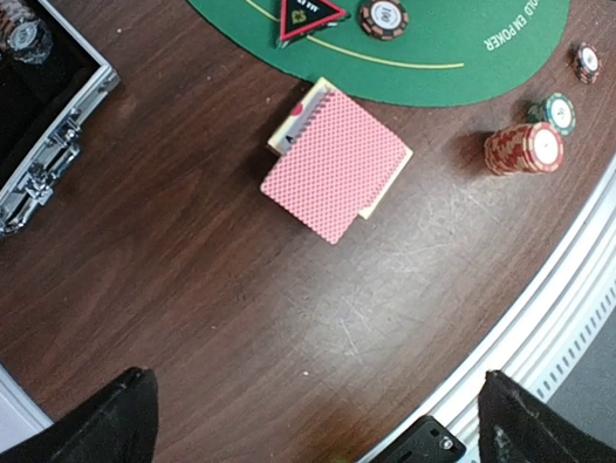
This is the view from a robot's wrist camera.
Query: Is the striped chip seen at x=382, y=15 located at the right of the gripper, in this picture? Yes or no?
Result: Yes
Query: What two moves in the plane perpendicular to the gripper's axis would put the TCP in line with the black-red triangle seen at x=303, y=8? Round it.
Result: Left by 1 centimetre; up by 10 centimetres
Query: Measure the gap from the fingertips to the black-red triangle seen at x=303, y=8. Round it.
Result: 28 centimetres
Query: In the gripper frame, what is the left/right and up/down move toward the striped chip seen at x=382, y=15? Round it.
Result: Right by 6 centimetres and up by 10 centimetres
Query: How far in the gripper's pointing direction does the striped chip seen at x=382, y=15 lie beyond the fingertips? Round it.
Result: 28 centimetres
